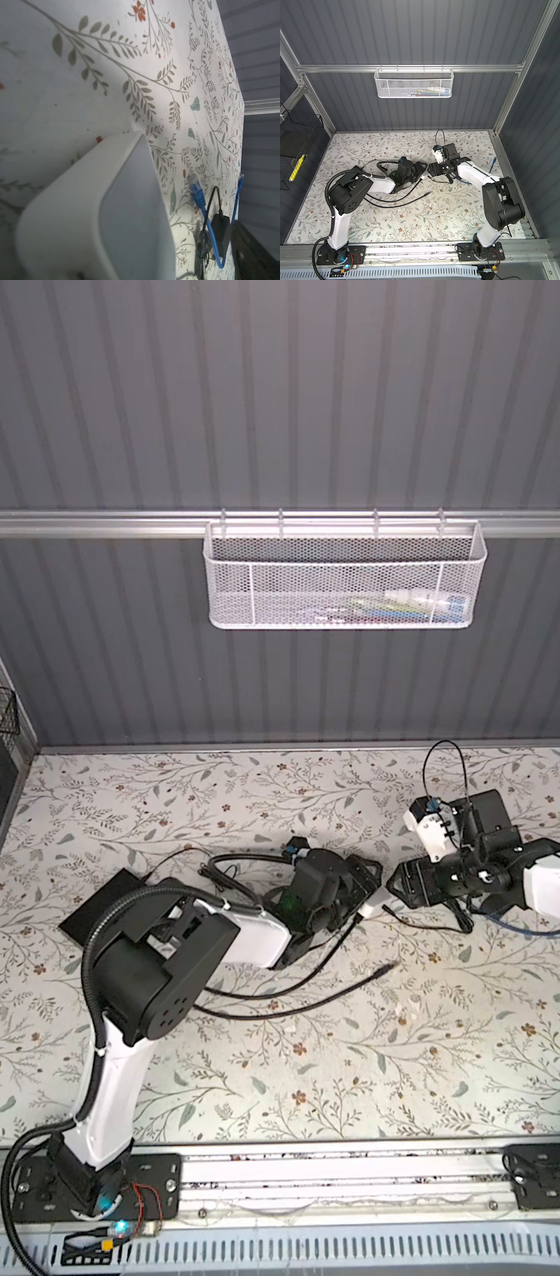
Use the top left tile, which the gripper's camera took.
**How much farther than the black adapter located at (221, 230) is the spot at (245, 220) from the camera?**
24.7 centimeters

**Under 22 centimeters from the camera, the spot at (172, 120)?**
Yes

**closest to cam between the spot at (104, 75) and the spot at (201, 245)?**
The spot at (104, 75)

**So how far away from us is the spot at (37, 67) in this picture?**
8.0 centimeters

